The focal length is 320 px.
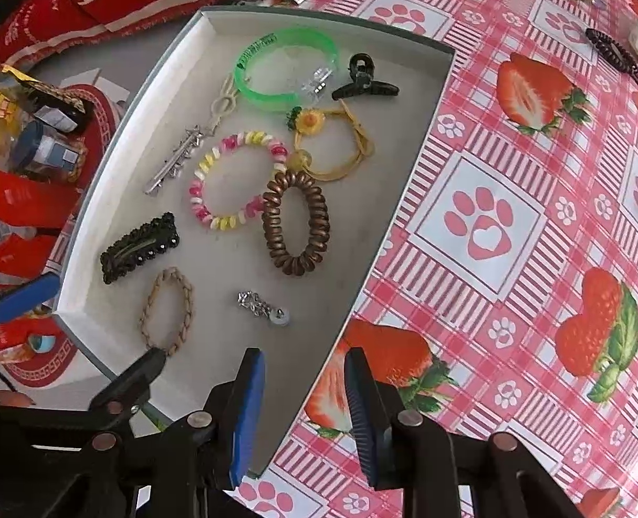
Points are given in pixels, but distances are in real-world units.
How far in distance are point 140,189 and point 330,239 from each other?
0.517 feet

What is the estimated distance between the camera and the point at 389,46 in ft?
0.604

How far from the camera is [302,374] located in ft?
0.609

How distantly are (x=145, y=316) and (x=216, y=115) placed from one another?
6.11 inches

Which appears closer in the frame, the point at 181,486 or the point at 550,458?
the point at 181,486

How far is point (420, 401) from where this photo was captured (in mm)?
177

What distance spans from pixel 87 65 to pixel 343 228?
165.2cm

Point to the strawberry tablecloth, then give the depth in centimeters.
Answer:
(547, 213), 17.3 centimeters

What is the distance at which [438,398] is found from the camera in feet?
0.575

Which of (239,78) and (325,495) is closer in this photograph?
(325,495)

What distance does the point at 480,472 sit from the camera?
63 mm

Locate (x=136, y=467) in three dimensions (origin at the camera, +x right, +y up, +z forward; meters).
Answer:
(-0.045, -0.051, 0.058)

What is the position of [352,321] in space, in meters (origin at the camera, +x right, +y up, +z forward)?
(0.020, -0.037, 0.190)

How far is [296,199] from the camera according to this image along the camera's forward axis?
19.7 cm

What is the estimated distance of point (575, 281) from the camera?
0.541ft

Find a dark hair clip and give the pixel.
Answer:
[610,47]

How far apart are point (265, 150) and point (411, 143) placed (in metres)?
0.094

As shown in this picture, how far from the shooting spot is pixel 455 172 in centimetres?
18.7

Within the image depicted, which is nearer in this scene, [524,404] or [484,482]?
[484,482]
